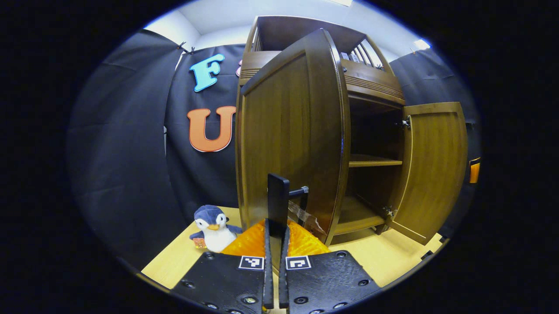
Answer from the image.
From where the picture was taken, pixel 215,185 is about 0.756 m away.
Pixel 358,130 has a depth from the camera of 0.605 m.
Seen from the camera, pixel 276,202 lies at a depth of 0.108 m.
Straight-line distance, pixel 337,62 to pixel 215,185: 0.834 m.
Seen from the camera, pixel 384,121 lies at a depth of 0.404 m.
